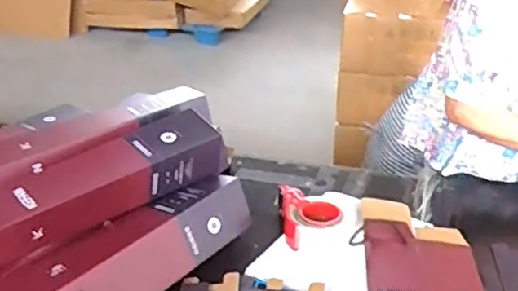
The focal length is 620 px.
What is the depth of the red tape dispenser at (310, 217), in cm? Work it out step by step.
Edges: (295, 187), (295, 251)
Physical size: about 12.4 cm
Apparent size = 251 - 187 = 64 px
Depth = focal length * physical size / apparent size = 620 * 12.4 / 64 = 120.1 cm
